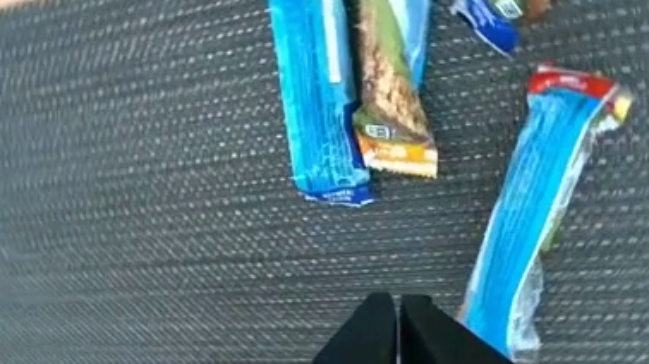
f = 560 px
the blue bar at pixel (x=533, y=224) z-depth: 0.212 metres.
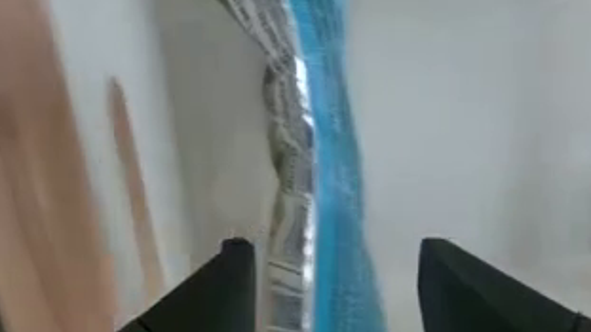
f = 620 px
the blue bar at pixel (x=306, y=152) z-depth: 0.155 metres.
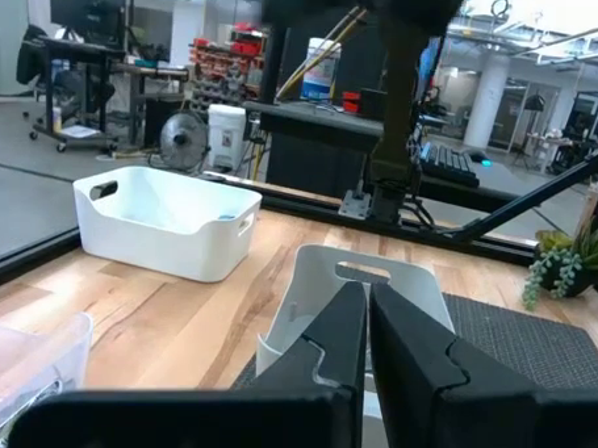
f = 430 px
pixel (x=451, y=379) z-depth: 0.059 metres.
